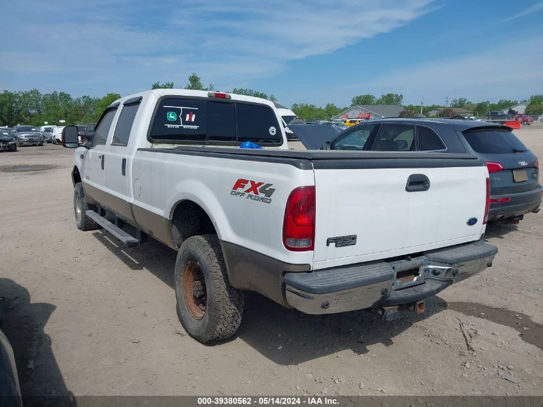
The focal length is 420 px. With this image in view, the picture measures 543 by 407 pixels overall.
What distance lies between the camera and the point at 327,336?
362 centimetres

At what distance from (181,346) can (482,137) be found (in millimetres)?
4921

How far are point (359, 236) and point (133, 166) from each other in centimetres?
270

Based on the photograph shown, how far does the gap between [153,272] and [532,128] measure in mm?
57089

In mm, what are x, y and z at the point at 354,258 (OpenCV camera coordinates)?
(542, 356, 2745)

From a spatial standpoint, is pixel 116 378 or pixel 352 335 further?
pixel 352 335

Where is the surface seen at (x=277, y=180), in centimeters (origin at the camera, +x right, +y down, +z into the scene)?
(4, -14, 255)

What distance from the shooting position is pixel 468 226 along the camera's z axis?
3398 mm

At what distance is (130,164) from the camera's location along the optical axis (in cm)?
448

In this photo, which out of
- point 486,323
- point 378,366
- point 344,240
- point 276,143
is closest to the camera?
point 344,240

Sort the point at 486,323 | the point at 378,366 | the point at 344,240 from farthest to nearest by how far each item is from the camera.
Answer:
the point at 486,323
the point at 378,366
the point at 344,240

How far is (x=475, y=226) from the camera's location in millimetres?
3456

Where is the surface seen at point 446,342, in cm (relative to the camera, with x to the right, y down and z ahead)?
(146, 116, 352)

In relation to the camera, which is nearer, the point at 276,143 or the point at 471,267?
the point at 471,267

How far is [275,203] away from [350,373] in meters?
1.46

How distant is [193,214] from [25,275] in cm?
268

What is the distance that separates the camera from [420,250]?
10.2 feet

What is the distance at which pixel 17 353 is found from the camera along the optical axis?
3291mm

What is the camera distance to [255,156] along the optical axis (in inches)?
110

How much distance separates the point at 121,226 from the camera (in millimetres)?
5455

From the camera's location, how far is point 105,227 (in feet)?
16.8

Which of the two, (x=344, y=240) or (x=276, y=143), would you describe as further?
(x=276, y=143)

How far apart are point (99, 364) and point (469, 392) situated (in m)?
2.68
